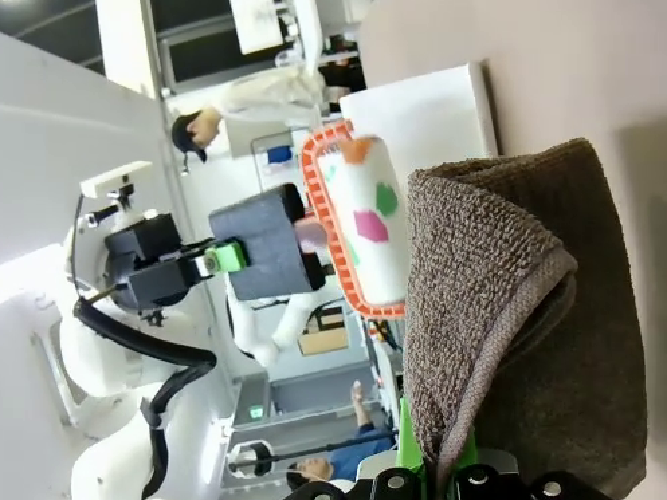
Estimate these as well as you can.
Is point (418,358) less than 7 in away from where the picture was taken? yes
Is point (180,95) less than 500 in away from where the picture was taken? yes
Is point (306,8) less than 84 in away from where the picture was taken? yes
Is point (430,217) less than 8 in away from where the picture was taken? yes
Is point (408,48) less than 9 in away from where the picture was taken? no
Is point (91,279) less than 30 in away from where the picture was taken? yes
